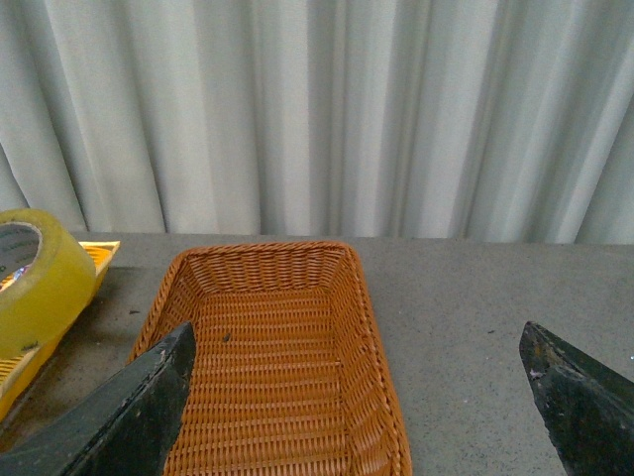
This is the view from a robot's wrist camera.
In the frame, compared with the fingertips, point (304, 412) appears lower.
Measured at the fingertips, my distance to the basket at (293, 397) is 32.6 centimeters.
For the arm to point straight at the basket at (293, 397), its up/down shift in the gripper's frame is 26.3 centimeters down.
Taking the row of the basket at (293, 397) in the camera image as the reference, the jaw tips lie above it.
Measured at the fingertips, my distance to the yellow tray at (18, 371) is 40.9 centimeters.
